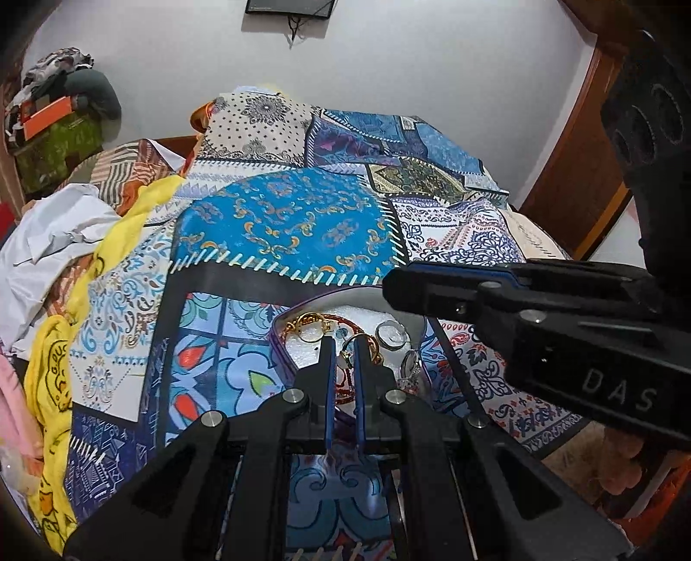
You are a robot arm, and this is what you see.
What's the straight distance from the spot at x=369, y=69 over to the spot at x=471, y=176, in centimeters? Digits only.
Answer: 95
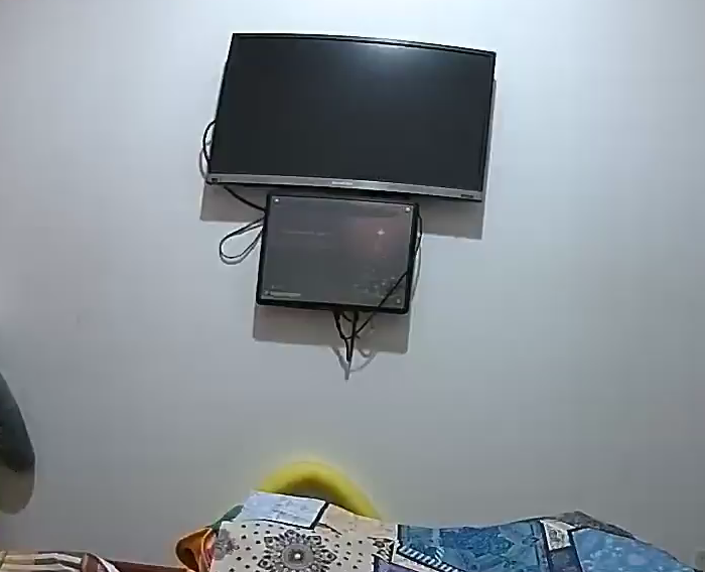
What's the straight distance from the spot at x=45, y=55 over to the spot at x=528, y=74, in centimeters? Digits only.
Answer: 150
